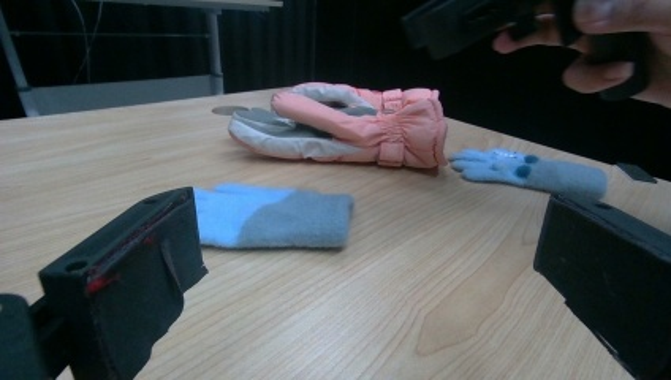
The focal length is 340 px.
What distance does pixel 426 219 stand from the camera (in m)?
0.26

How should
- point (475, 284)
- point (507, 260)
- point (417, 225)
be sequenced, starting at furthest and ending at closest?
point (417, 225) > point (507, 260) > point (475, 284)

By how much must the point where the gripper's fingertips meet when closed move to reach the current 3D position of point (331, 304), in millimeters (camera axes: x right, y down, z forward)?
(-12, 51, 62)

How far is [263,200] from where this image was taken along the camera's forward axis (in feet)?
0.79

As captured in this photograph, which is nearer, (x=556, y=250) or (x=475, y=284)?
(x=556, y=250)

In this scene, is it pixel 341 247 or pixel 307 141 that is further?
pixel 307 141

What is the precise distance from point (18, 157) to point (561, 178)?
0.49 meters

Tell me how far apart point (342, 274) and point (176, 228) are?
0.14m

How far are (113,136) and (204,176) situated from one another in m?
0.14

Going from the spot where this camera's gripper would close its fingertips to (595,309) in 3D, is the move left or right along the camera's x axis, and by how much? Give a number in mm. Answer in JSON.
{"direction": "right", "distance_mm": 47}

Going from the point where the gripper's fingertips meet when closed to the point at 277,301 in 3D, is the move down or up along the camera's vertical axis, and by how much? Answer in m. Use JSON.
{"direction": "down", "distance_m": 0.049}

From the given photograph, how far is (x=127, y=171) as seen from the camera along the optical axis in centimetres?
28.8

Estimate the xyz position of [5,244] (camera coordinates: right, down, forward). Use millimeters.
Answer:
(-191, 31, 197)

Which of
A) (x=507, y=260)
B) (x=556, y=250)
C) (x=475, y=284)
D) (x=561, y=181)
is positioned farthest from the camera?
(x=561, y=181)

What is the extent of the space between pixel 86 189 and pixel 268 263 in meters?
0.17

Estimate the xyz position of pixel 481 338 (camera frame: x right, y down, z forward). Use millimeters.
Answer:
(70, 70, 163)

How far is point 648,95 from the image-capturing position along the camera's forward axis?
0.702 ft

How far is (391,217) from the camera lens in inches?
9.97

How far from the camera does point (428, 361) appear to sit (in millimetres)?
150

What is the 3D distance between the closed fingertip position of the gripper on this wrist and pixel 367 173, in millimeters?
208

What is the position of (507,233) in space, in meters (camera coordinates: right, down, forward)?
(0.123, 0.031, 0.245)

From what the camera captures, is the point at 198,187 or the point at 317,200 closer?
the point at 317,200

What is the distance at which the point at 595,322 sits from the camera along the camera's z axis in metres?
0.07

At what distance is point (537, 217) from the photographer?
0.27 meters

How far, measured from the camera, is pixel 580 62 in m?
0.22

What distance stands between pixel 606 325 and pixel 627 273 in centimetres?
1.3

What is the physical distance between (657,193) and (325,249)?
33.4cm
